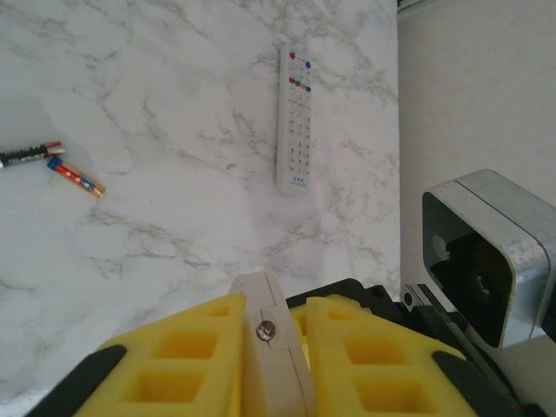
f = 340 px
[INFO] the marble table @ (174, 95) depth: 32.1 cm
[INFO] sensor-to-point (104, 305) distance: 27.4 cm
[INFO] point (301, 152) distance to camera: 41.8 cm
[INFO] more remote of point (265, 15) and point (391, 155): point (391, 155)
[INFO] point (243, 211) distance to camera: 38.1 cm
[INFO] greater camera distance (point (123, 384), point (413, 69)): point (413, 69)
